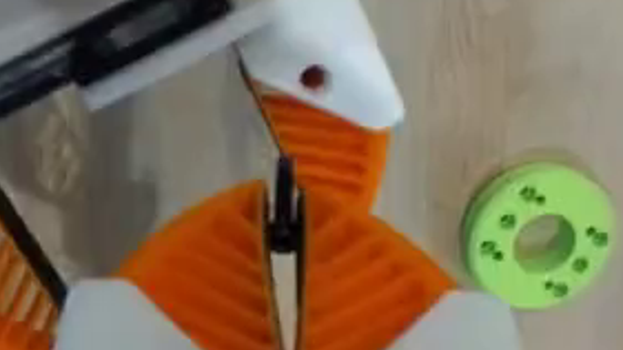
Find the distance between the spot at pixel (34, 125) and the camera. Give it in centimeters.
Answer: about 42.1 centimeters
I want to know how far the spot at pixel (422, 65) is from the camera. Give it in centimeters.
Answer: about 44.8 centimeters
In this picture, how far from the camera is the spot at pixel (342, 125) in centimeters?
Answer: about 26.7 centimeters
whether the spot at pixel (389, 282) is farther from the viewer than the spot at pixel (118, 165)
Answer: no
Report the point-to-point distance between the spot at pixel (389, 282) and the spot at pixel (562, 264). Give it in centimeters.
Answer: about 34.6 centimeters
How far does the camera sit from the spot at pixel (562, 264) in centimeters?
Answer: about 48.6 centimeters
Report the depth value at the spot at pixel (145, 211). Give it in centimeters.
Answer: about 44.9 centimeters
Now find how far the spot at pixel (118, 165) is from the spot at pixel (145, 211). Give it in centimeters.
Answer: about 3.1 centimeters
